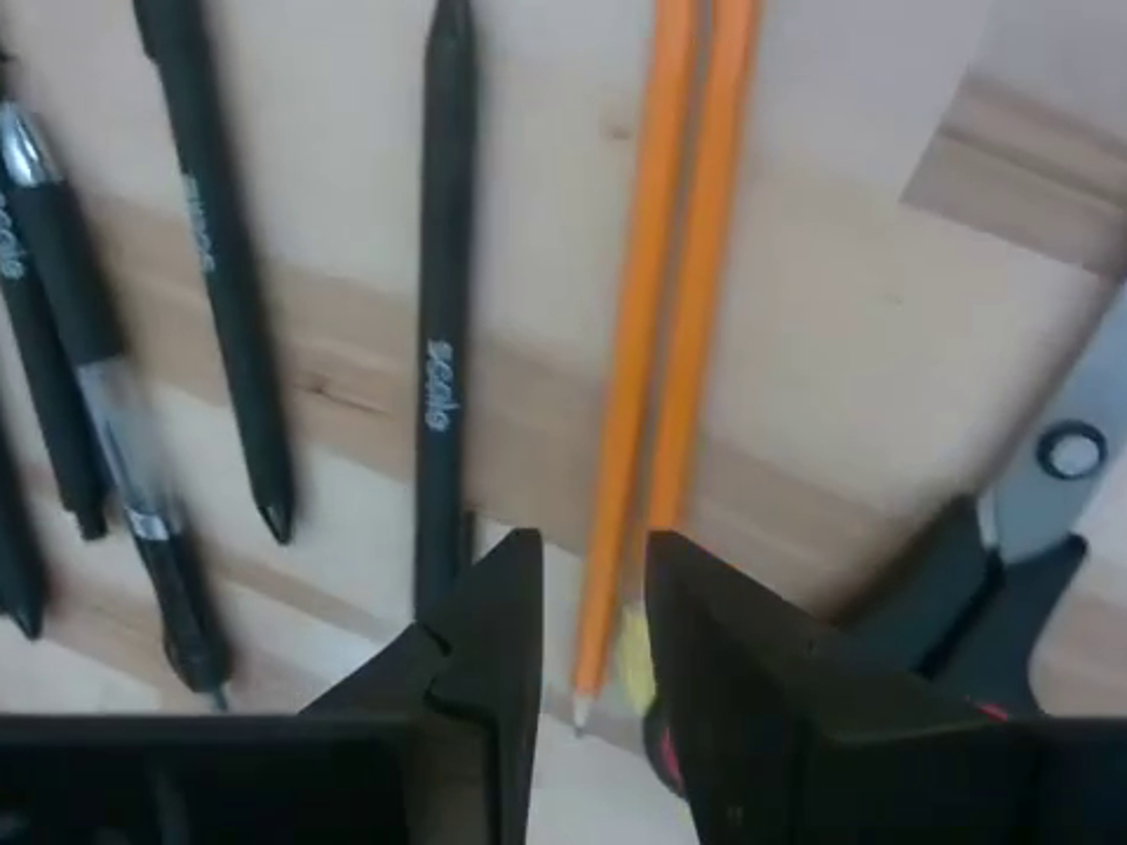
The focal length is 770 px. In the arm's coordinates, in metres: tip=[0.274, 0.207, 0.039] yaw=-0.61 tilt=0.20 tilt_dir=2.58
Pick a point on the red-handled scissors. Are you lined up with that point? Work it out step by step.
Red-handled scissors: pixel (1083, 447)
Going straight down, the gripper lands at: (622, 432)
Gap right in the image ≈ 0.083 m
Gap up in the image ≈ 0.004 m
Image right, in the arm's axes = (cos(yaw), sin(yaw)) = (cos(-0.61), sin(-0.61)) = (0.820, -0.573)
Image up, in the arm's axes = (-sin(yaw), cos(yaw)) = (0.573, 0.820)
Move = gap right · image right + gap up · image up = 0.083 · (0.820, -0.573) + 0.004 · (0.573, 0.820) = (0.070, -0.044) m
New position = tip + move = (0.274, 0.207) + (0.070, -0.044) = (0.344, 0.163) m
Length of the move = √(0.070² + (-0.044)²) = 0.083 m
Lined up (within 0.02 m)? 0.083 ≥ 0.02, so no
